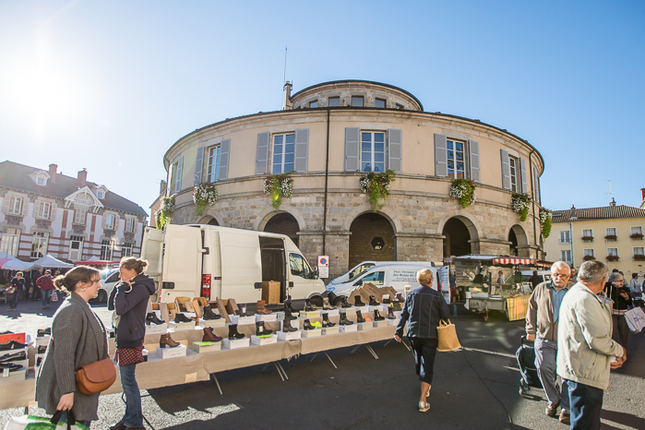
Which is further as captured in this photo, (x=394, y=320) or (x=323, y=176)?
(x=323, y=176)

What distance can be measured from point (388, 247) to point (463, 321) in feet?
25.7

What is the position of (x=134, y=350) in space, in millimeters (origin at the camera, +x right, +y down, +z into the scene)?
(-1818, 1308, 3346)

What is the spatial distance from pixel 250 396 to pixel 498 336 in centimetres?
646

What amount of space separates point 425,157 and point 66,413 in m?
15.7

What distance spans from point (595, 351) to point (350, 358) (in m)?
4.27

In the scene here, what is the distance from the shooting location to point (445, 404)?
165 inches

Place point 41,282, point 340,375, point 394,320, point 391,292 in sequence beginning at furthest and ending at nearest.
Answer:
point 41,282, point 391,292, point 394,320, point 340,375

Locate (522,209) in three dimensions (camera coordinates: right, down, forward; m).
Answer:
(9.91, -0.28, 17.25)

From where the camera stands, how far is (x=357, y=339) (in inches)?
227

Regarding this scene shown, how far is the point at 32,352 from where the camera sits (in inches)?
132

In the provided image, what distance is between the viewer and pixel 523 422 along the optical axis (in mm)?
3709

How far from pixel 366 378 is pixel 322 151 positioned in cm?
1217

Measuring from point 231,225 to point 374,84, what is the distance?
11659mm

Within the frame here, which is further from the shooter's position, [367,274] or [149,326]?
[367,274]

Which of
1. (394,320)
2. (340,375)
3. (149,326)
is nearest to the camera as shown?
(149,326)

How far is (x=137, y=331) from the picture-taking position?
3.39 m

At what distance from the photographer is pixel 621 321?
5286 mm

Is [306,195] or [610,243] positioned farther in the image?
[610,243]

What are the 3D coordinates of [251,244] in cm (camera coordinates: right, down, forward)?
(-187, 80, 926)

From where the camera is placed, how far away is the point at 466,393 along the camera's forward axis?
180 inches

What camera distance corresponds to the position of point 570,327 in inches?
105

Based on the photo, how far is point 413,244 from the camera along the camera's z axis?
1515 cm
